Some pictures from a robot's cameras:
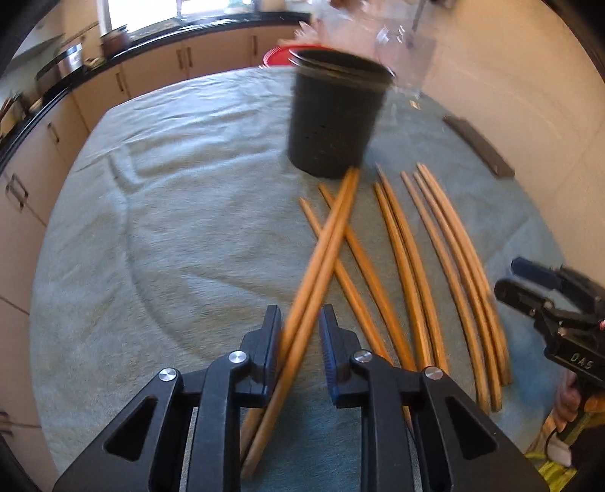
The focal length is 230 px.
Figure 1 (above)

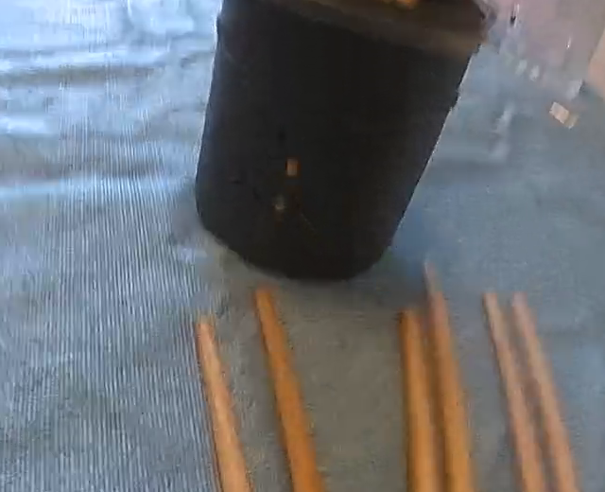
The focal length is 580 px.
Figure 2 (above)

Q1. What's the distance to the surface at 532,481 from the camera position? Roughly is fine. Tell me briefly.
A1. Approximately 6 inches.

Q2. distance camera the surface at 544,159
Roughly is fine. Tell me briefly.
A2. Approximately 13 inches.

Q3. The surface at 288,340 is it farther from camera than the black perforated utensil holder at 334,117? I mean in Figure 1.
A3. no

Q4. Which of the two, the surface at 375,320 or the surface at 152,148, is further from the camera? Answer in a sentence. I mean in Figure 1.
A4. It's the surface at 152,148.

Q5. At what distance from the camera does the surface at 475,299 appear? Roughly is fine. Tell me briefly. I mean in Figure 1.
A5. Looks like 6 inches.

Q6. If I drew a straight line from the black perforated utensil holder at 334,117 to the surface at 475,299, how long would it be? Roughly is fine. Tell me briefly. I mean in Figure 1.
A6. Approximately 7 inches.

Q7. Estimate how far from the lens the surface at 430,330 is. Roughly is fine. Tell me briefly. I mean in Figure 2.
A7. About 8 inches from the camera.

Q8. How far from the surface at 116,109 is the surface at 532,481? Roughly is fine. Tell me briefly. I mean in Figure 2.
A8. Estimated: 9 inches.

